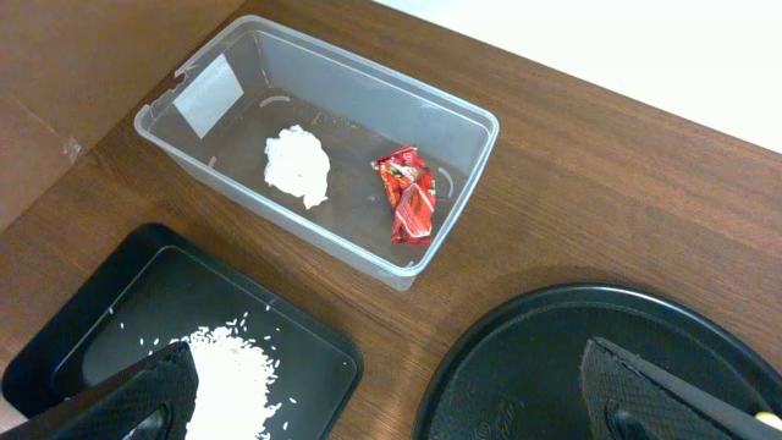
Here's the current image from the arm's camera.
the depth at the shallow black tray located at (x=161, y=289), in meters? Roughly is fine. Format: JSON
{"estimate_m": 0.40}
What's the camera depth reading for the red wrapper, in meters? Roughly is fine. Format: JSON
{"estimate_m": 0.43}
How should I move, left or right, to get my gripper in line with the shallow black tray located at (x=161, y=289)? Format: JSON
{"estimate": "left"}
Can you see if the red wrapper is left of the fingertips? Format: JSON
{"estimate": false}
